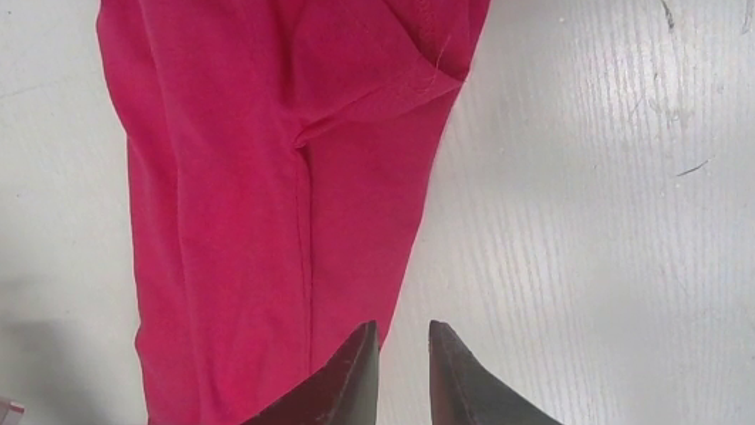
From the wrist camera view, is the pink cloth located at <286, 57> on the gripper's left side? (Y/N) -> Y
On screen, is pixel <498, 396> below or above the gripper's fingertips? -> Pixel <498, 396> appears below the gripper's fingertips in the image.
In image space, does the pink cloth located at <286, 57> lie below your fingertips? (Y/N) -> N.
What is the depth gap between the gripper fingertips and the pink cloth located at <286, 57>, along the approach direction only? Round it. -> Around 6 inches forward.
